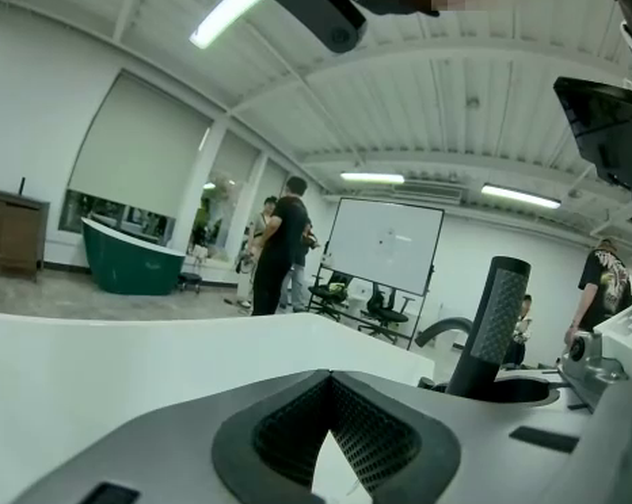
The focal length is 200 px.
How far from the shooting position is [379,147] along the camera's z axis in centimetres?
295.8

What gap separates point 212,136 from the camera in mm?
2698

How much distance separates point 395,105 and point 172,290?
3521 millimetres

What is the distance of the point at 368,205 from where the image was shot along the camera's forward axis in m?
2.221

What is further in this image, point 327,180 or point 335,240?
point 327,180

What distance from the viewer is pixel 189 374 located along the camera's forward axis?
533 mm

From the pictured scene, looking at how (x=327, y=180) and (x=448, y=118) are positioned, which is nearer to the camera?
(x=448, y=118)

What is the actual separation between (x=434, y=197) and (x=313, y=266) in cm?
273.7

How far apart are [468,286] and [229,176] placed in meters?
4.609

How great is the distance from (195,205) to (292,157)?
6.387ft

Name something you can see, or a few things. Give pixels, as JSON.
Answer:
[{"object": "green tub", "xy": [134, 258]}, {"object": "handle", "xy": [490, 327]}]

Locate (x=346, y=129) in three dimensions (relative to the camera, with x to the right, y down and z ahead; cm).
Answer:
(42.7, -181.0, 278.0)

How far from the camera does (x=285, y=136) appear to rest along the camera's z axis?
337.8cm

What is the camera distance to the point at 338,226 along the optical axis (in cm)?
235.5

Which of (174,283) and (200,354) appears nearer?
(200,354)

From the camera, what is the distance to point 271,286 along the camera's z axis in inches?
75.47

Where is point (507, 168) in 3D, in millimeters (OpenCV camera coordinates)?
(2397, -1128, 1919)

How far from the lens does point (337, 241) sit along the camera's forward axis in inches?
91.60
